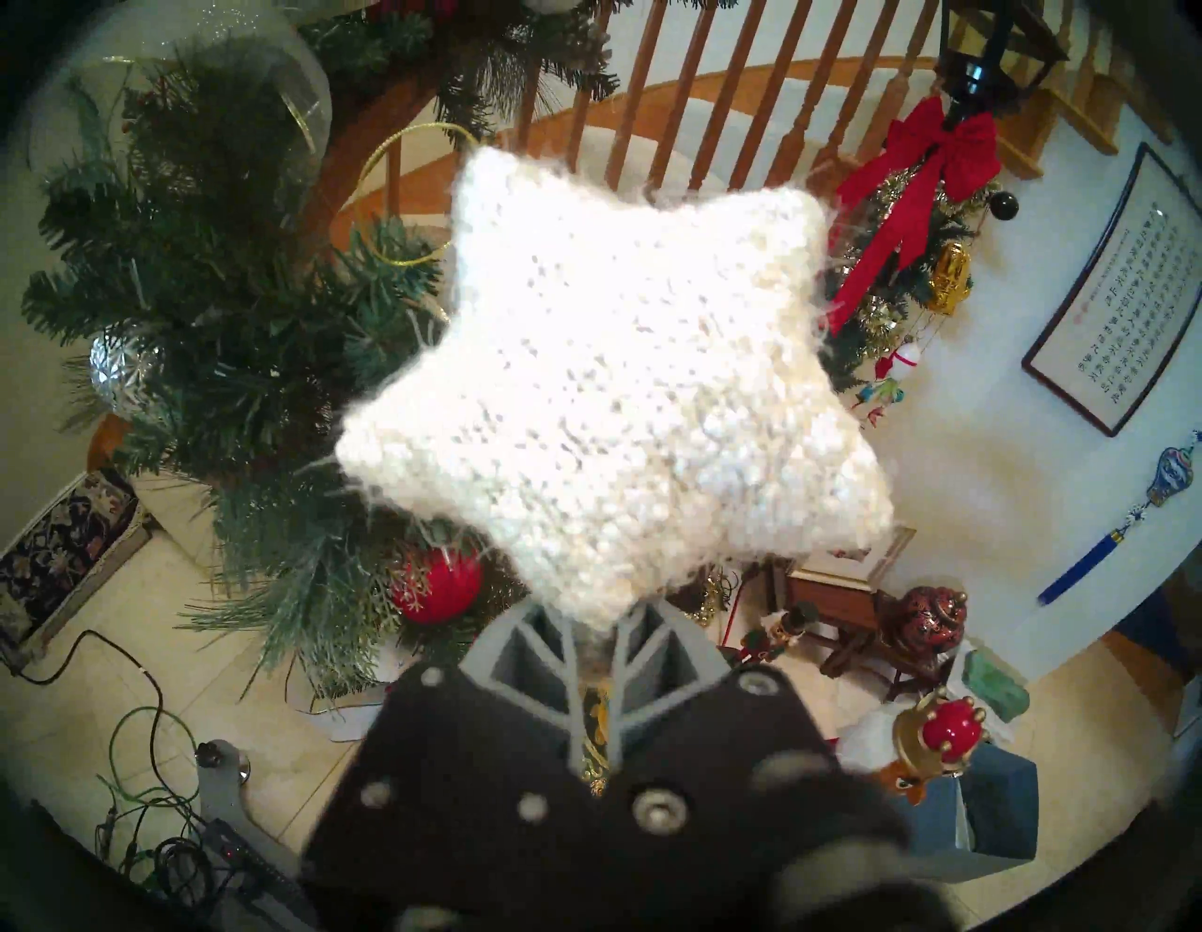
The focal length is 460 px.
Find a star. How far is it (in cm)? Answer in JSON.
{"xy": [617, 404], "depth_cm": 7.4}
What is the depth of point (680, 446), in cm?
7.6
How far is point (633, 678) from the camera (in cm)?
7.8
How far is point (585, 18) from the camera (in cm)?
34.5
